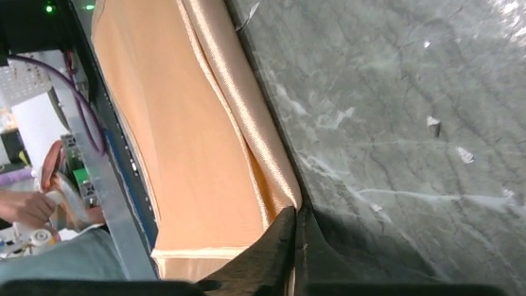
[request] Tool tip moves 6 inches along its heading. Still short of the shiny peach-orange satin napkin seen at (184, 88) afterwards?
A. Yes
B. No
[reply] B
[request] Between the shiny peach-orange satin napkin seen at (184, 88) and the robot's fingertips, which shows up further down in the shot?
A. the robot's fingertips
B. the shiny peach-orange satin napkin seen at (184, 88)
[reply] A
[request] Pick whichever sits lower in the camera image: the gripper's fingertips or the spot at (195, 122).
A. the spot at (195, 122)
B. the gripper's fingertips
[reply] B
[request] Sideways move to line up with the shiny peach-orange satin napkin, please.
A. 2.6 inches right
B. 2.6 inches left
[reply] B
